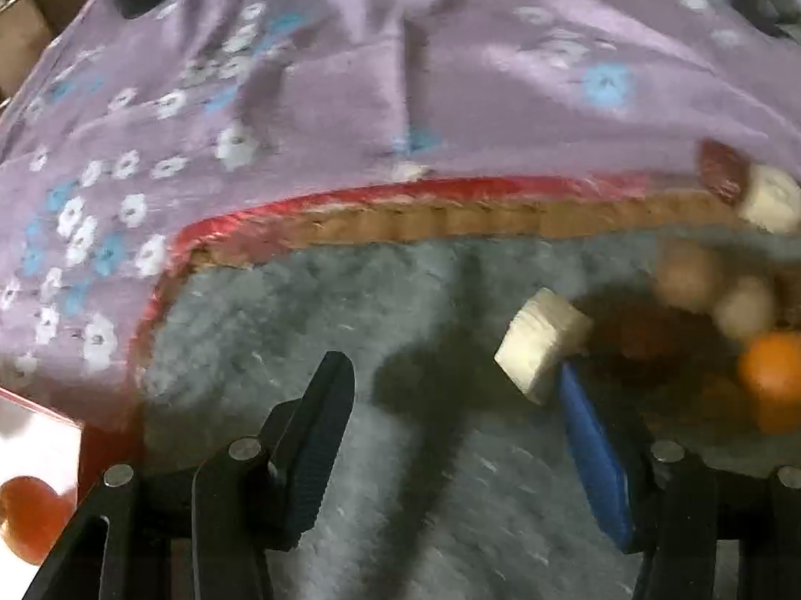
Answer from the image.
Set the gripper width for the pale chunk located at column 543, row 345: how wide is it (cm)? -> 1.7 centimeters
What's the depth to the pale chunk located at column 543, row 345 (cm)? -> 11.2 centimeters
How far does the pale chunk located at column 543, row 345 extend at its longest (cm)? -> 2.6 centimeters
